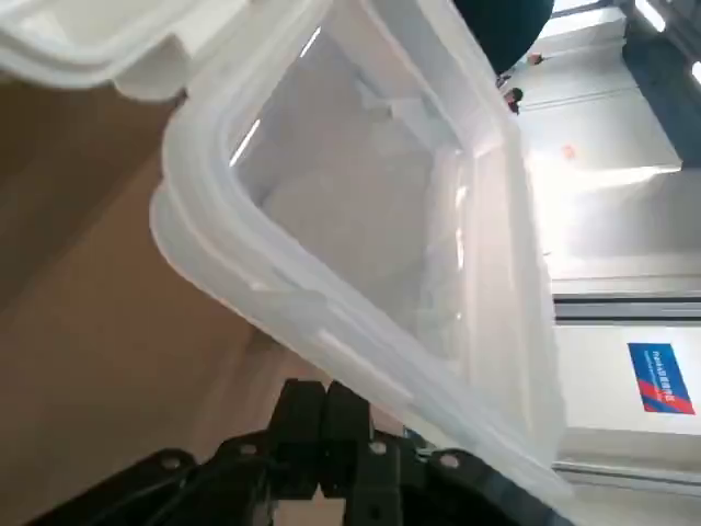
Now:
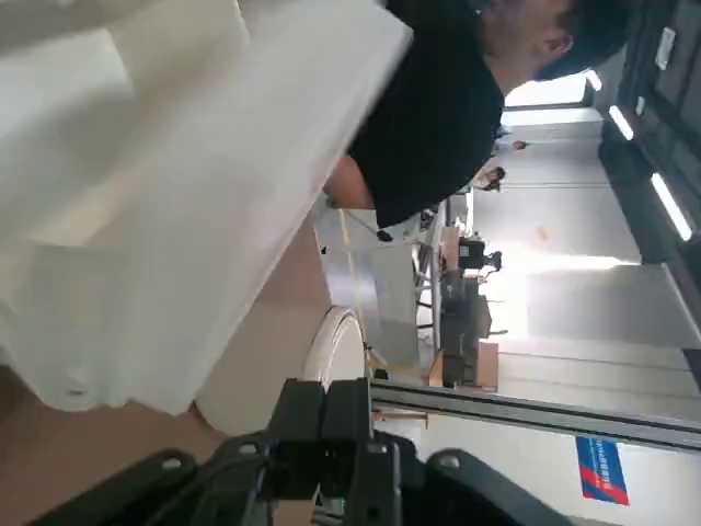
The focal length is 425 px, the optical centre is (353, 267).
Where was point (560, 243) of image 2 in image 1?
[589, 160]
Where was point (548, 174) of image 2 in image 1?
[568, 88]
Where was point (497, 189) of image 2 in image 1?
[517, 112]
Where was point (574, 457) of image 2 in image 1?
[631, 372]
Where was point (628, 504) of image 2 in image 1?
[694, 413]
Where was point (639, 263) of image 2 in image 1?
[679, 168]
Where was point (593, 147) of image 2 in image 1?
[615, 50]
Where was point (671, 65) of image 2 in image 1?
out of view
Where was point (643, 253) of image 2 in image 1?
[682, 157]
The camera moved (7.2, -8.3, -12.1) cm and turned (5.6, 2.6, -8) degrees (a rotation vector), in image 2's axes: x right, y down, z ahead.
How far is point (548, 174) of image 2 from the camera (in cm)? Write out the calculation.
In image 1: (568, 88)
Lens distortion: small
With the camera's turn undone = (568, 88) rotated by (-5.6, -2.6, 8) degrees = (557, 167)
Shift in x = 557 - 548 = 9 px, too small to triangulate
Depth: about 574.9 cm
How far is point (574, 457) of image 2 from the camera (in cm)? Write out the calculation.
In image 1: (631, 372)
Lens distortion: small
With the camera's turn undone = (631, 372) rotated by (-5.6, -2.6, 8) degrees = (593, 451)
Shift in x = 593 - 574 = 19 px
Pixels from centre = 593 - 353 = 240 px
Depth = (focal length * move right - pixels from centre * move ahead) / shift = (425 * 7.2 - 240 * (-12.1)) / 19 = (3060 - (-2904)) / 19 = 5964 / 19 = 313.9 cm
